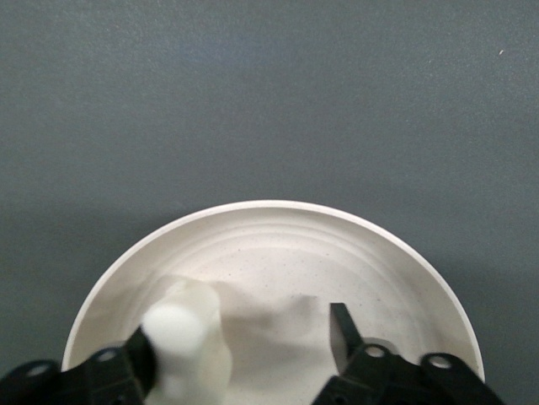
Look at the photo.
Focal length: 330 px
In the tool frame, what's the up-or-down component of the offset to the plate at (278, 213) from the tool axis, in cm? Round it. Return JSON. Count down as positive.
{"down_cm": -6}
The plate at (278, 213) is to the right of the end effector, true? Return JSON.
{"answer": true}
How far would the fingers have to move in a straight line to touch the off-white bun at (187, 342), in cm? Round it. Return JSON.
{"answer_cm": 4}
